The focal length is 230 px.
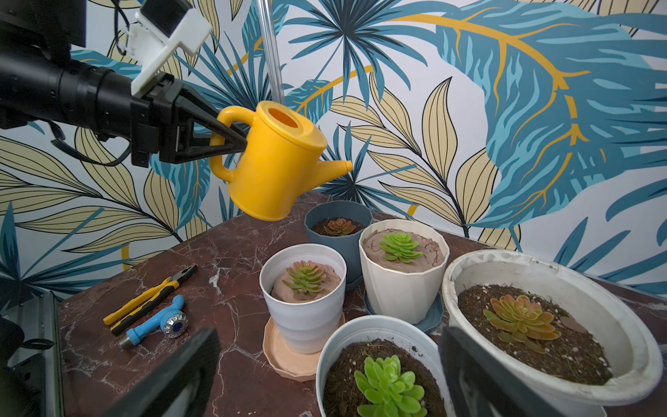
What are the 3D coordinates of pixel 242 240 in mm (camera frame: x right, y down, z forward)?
(-241, 92, 661)

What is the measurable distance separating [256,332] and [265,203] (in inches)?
9.34

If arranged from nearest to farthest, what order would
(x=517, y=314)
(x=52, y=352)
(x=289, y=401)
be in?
(x=517, y=314)
(x=289, y=401)
(x=52, y=352)

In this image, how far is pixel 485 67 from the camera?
18.46 inches

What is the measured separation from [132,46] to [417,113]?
0.553m

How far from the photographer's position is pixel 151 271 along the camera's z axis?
0.579 m

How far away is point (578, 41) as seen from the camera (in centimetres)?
38.2

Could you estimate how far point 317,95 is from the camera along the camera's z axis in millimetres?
766

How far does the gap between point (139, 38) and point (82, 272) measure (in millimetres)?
649

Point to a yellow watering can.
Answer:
(277, 169)

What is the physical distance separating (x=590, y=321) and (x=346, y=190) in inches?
24.91

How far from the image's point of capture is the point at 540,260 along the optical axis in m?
0.295

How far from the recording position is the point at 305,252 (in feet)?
1.344

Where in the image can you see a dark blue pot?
(337, 225)

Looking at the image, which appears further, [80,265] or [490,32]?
[80,265]

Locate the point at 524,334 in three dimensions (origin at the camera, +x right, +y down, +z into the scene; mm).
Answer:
(210, 129, 250)

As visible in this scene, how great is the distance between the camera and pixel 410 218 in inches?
27.53

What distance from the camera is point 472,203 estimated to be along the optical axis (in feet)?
1.880

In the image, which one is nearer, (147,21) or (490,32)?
(147,21)
